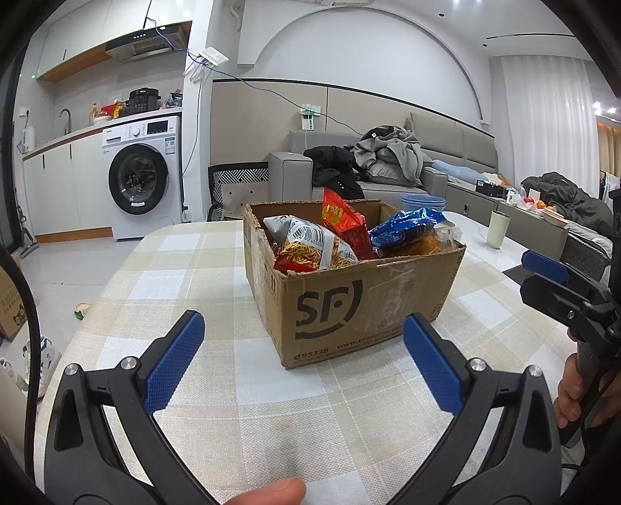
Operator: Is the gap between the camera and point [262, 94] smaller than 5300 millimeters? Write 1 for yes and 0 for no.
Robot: 1
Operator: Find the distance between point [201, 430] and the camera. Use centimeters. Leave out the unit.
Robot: 16.4
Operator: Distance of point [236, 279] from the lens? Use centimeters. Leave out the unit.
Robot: 42.7
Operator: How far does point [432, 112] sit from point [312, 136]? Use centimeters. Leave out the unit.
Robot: 180.4
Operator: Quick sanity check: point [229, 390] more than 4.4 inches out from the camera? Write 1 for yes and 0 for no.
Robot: 1
